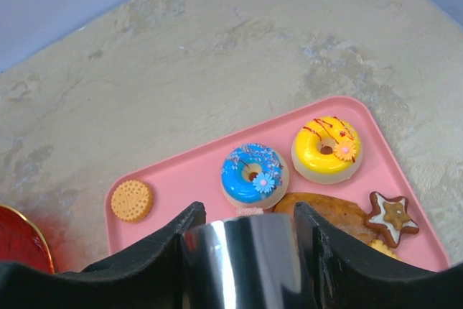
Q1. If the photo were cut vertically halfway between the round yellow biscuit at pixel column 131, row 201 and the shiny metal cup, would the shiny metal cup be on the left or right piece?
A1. right

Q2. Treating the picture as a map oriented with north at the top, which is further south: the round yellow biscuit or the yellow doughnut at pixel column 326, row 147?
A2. the round yellow biscuit

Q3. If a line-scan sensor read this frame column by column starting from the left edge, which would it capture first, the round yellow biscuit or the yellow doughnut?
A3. the round yellow biscuit

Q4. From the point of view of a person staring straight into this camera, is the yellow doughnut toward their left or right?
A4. left

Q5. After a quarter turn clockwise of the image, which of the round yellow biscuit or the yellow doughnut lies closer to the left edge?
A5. the round yellow biscuit

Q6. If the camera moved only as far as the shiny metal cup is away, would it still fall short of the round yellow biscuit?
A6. yes

